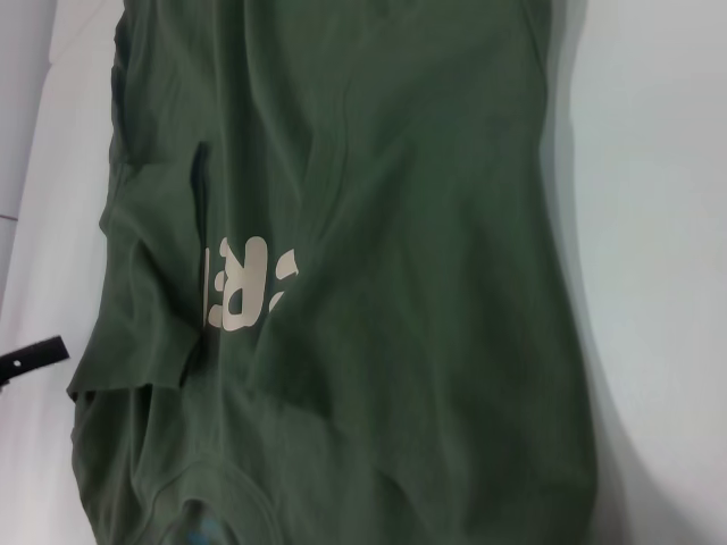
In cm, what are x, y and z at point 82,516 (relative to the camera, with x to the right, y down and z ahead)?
(-20.6, 17.3, 50.0)

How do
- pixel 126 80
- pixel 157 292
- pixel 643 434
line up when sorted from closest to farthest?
pixel 643 434
pixel 157 292
pixel 126 80

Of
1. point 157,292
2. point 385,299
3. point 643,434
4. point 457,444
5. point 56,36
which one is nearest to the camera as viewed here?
point 643,434

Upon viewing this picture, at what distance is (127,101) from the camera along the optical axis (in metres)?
0.58

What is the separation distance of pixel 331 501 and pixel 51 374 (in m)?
0.45

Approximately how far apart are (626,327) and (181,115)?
378 mm

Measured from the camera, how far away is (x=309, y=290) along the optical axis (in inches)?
11.53

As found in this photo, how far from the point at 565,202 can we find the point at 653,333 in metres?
0.05

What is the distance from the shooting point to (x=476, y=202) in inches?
9.89

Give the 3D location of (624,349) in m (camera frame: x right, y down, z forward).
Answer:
(0.076, 0.022, 0.205)

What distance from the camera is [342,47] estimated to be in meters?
0.34

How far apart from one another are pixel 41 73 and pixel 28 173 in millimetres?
159

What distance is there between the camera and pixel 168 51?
0.53 metres

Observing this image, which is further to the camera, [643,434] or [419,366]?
[419,366]

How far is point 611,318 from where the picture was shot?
8.27 inches

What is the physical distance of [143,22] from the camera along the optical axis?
58.7cm

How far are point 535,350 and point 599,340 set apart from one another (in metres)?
0.02

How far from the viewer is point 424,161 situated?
277 mm

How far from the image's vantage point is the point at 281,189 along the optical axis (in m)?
0.37

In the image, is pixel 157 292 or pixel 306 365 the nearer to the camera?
pixel 306 365

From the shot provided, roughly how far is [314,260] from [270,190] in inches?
3.67

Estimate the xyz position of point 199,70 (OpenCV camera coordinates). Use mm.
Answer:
(-118, -142, 480)

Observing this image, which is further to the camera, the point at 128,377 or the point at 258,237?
the point at 128,377
